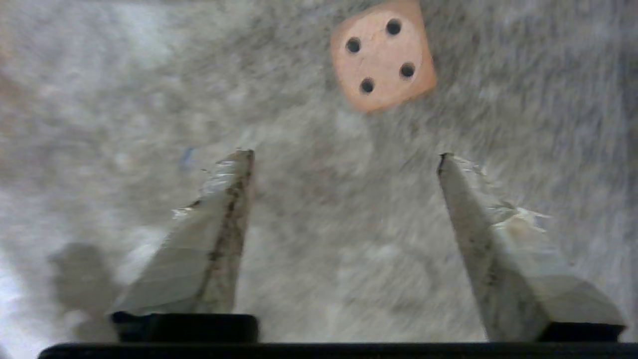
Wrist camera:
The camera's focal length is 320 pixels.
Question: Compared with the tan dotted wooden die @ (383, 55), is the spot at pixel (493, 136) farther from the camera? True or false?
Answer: True.

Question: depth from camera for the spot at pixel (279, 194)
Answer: About 0.267 meters.

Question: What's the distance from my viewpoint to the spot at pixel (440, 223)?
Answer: About 0.230 meters.

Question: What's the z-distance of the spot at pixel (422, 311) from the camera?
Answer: About 0.261 meters.

